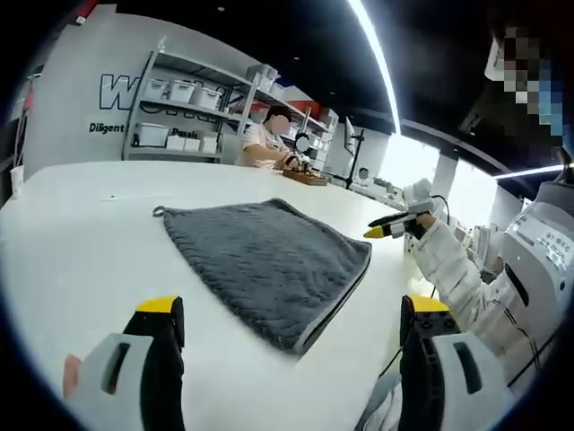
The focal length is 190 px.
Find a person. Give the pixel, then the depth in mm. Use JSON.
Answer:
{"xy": [265, 145], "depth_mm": 1688}

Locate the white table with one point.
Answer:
(82, 225)

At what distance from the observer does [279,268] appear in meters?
0.291

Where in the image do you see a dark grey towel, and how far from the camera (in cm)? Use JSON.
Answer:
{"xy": [269, 260], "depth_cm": 30.2}

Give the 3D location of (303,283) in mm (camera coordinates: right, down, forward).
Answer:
(19, 98, 268)

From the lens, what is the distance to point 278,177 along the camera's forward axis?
128.6cm

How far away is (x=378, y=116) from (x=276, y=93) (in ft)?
10.549

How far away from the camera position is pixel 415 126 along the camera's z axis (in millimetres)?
3991

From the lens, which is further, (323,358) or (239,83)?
(239,83)

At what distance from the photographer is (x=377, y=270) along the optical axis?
382mm

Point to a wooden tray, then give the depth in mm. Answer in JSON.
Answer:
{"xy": [304, 177], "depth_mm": 1379}

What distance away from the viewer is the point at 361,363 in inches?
6.01

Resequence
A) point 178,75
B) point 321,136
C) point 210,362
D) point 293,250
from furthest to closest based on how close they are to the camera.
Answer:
point 321,136
point 178,75
point 293,250
point 210,362

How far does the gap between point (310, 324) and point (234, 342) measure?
84mm

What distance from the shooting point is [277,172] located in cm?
153.2

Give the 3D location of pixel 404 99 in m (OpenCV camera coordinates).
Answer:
(2.642, -2.702, 3.186)

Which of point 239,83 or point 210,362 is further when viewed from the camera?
point 239,83

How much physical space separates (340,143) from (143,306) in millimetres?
5896

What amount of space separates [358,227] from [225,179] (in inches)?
23.58

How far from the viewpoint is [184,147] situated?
2.268m

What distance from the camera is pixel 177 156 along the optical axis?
237.0 centimetres
